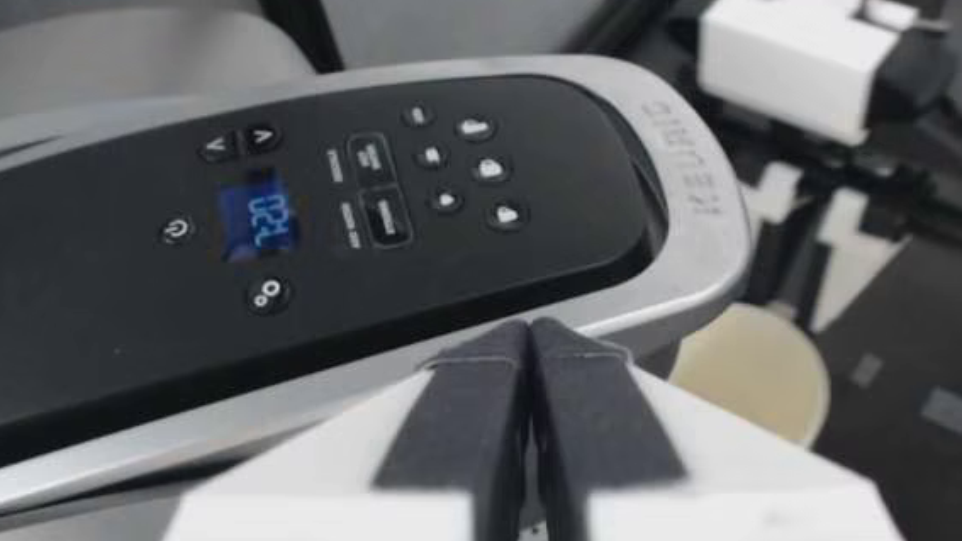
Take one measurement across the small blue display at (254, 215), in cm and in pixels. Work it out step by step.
Actual span ≈ 1.7 cm
Opposite edges: (222, 218), (293, 212)
Span in the image = √((293 − 222)² + (218 − 212)²) = 71 px
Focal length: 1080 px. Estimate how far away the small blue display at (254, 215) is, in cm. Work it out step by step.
Depth = focal length × actual span ÷ span in the image = 1080 × 1.7 ÷ 71 = 25.9 cm
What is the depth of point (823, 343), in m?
0.572
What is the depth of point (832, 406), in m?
0.556
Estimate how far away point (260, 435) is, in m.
0.237
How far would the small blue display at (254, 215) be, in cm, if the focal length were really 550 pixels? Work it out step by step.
Depth = focal length × actual span ÷ span in the image = 550 × 1.7 ÷ 71 = 13.2 cm
